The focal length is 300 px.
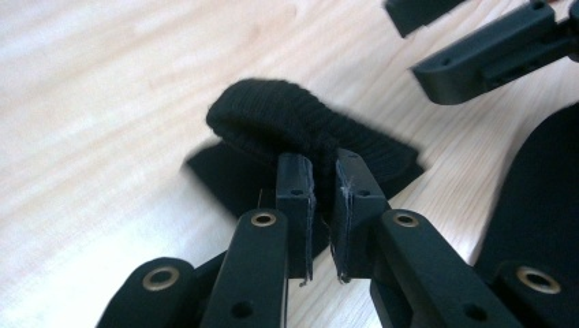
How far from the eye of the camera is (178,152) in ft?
0.567

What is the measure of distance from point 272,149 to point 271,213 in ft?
0.127

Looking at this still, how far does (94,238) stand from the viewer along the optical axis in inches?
5.67

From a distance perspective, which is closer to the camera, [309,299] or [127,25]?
[309,299]

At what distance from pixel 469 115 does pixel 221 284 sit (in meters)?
0.213

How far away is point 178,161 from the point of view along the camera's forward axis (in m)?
0.170

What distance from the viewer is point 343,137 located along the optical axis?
12.3 centimetres

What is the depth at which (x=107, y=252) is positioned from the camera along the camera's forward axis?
0.462ft

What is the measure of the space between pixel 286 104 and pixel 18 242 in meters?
0.144

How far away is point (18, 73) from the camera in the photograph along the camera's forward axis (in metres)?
0.197

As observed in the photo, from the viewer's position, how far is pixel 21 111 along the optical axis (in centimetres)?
18.1

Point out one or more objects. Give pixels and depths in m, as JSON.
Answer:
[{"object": "small black cloth", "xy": [294, 126], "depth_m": 0.106}]

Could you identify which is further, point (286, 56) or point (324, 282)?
point (286, 56)

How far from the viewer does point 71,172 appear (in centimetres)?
16.1

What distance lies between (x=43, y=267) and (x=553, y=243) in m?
0.252

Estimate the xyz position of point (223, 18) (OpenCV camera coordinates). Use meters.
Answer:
(-0.055, -0.120, 0.244)

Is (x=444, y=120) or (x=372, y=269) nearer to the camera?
(x=372, y=269)

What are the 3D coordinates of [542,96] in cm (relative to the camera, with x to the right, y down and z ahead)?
(19.1, -5.1, 22.2)
